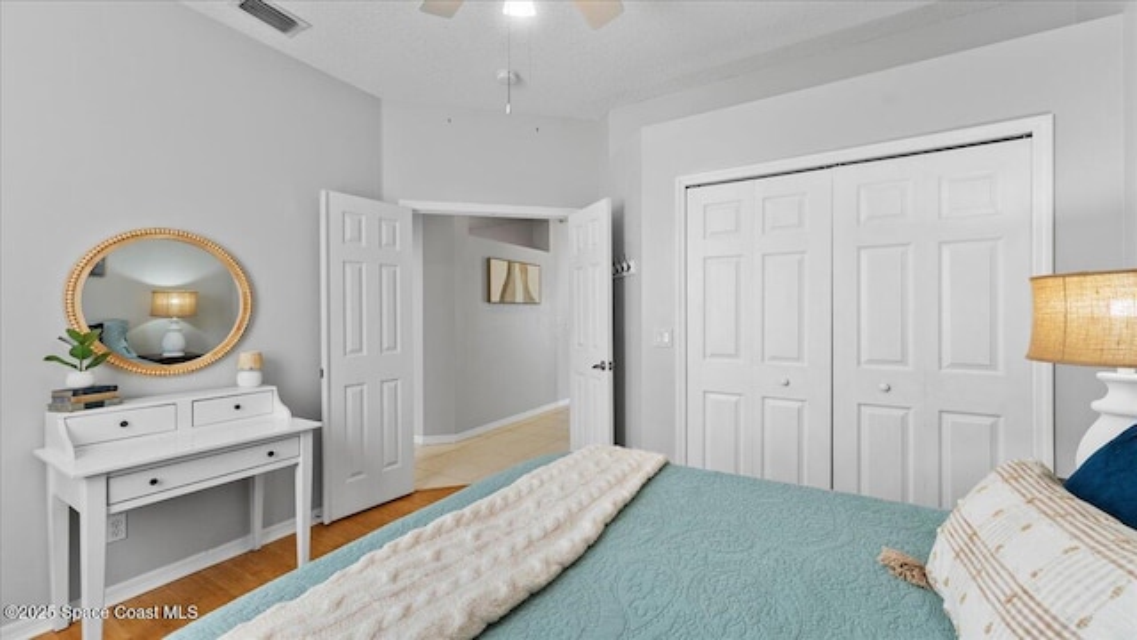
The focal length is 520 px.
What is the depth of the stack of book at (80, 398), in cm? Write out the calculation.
Edge pixels: (48, 403), (120, 394)
Physical size ≈ 28.4 cm
Apparent size = √((120 - 48)² + (403 - 394)²) = 73 px
Distance = focal length · physical size / apparent size = 520 · 28.4 / 73 = 202.3 cm
